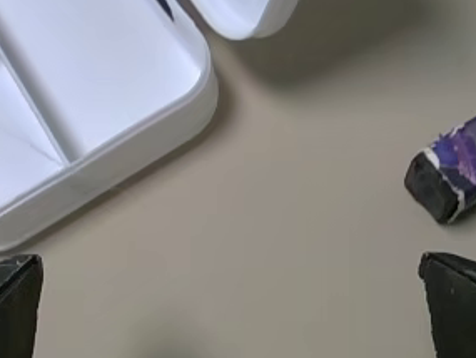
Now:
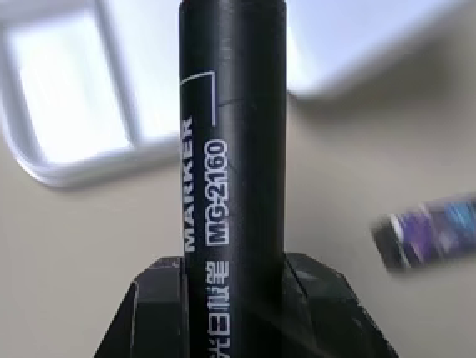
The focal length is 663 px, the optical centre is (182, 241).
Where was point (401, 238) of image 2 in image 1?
[443, 167]
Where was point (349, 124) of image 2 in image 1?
[330, 73]
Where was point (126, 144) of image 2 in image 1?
[61, 168]
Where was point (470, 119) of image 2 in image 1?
[474, 21]
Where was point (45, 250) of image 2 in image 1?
out of view
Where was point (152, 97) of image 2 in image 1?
[82, 109]
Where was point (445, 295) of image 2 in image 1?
out of view
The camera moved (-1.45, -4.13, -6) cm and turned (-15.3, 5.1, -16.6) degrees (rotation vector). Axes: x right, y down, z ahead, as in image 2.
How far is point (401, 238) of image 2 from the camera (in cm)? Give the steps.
In image 1: (443, 167)
Lens distortion: small
Corrected for the turn = (443, 167) rotated by (15.3, -5.1, 16.6) degrees = (425, 59)
Disparity in y = 59 − 238 = -179 px
Pixels from centre = 59 − 241 = -182 px
Depth = (focal length × move down − pixels from centre × move ahead) ÷ disparity = (663 × (-4.13) − (-182) × (-6)) ÷ (-179) = (-2738.19 − 1092) ÷ (-179) = -3830.19 ÷ (-179) = 21.4 cm
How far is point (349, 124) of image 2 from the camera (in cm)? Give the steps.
In image 1: (330, 73)
Lens distortion: small
Corrected for the turn = (330, 73) rotated by (15.3, -5.1, 16.6) degrees = (353, -78)
Disparity in y = -78 − 124 = -202 px
Pixels from centre = -78 − 241 = -319 px
Depth = (focal length × move down − pixels from centre × move ahead) ÷ disparity = (663 × (-4.13) − (-319) × (-6)) ÷ (-202) = (-2738.19 − 1914) ÷ (-202) = -4652.19 ÷ (-202) = 23.0 cm
